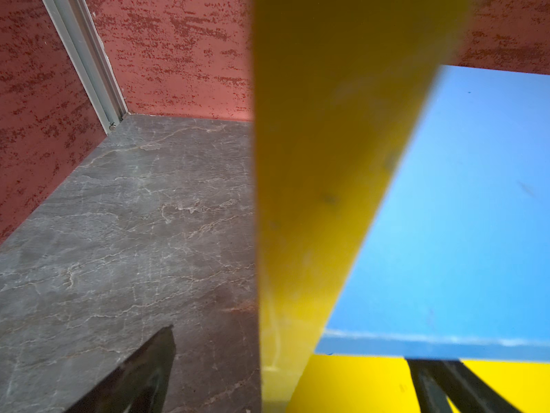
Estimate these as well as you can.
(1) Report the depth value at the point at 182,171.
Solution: 0.311 m
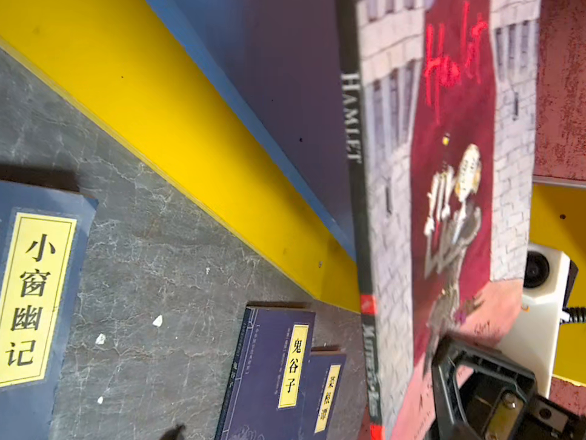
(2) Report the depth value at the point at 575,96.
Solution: 0.627 m
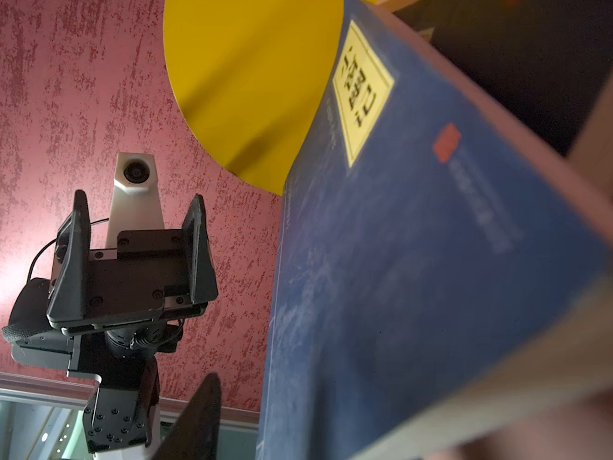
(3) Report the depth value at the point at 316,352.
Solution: 0.100 m
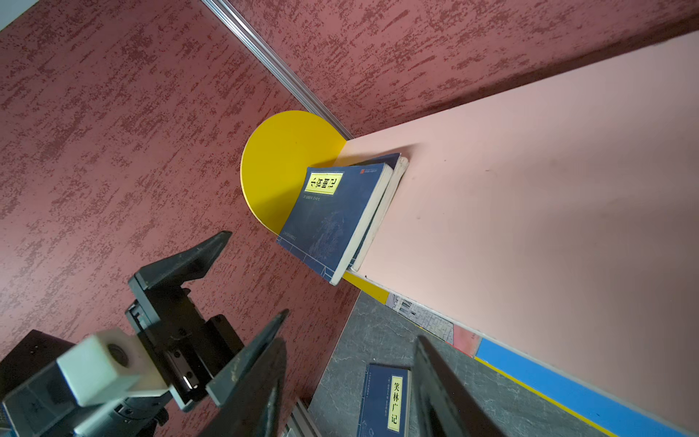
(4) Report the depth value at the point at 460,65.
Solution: 0.447 m
